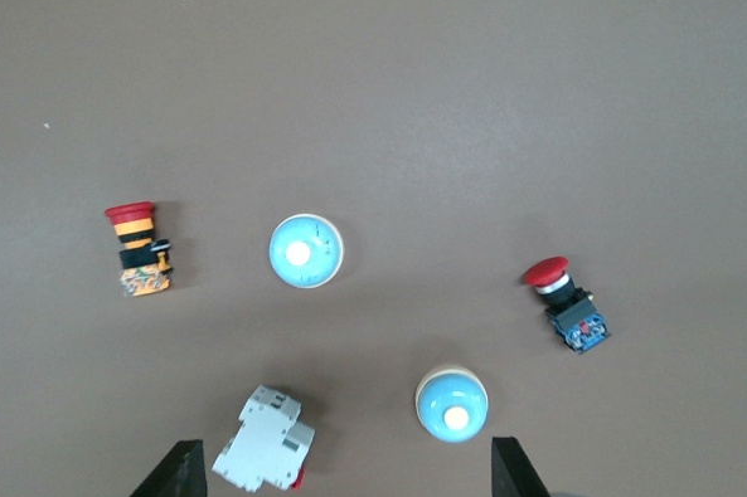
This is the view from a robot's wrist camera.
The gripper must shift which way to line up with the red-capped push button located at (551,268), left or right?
Right.
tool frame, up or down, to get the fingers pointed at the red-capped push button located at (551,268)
Up.
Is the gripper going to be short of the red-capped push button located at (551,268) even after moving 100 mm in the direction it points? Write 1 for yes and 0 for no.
1
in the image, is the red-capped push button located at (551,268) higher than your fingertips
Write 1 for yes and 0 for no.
1.
